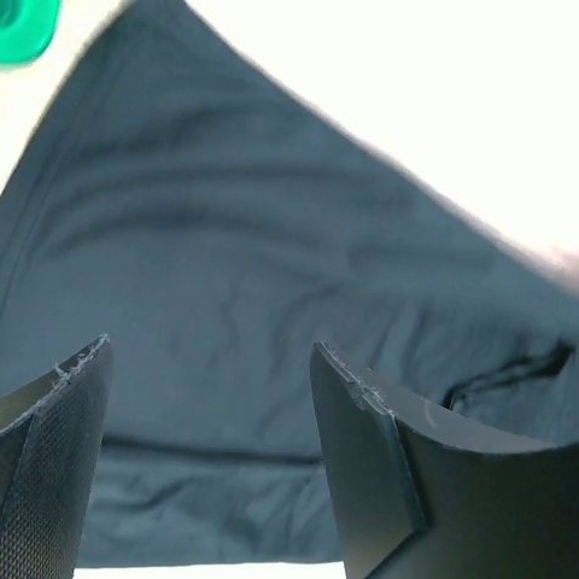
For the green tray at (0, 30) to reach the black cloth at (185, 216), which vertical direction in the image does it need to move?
down
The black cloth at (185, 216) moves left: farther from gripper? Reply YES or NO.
YES
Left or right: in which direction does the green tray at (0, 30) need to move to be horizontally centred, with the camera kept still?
right
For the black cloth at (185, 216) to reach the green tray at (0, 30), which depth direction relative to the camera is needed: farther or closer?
closer
